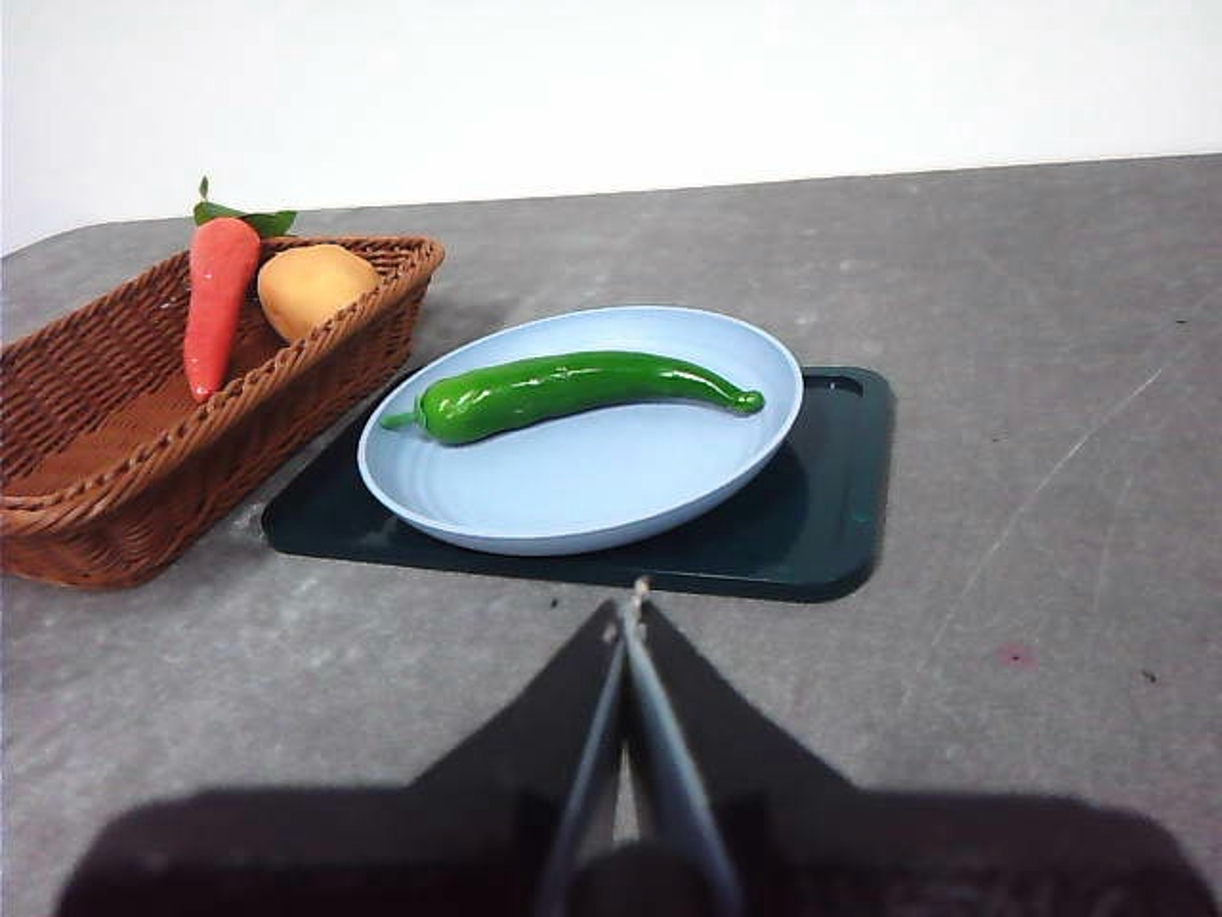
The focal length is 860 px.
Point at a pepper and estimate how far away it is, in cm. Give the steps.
Location: (575, 388)
Edge pixels: (413, 410), (723, 376)
Span in pixels = sqrt((723 - 413)**2 + (410 - 376)**2) = 312 px
Physical span ~ 14.7 cm
Distance from the camera = focal length * physical span / span in pixels = 860 * 14.7 / 312 = 40.5 cm
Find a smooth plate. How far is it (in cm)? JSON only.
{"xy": [575, 503], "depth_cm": 36.5}
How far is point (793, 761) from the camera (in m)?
0.084
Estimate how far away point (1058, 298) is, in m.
0.466
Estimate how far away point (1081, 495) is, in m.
0.330
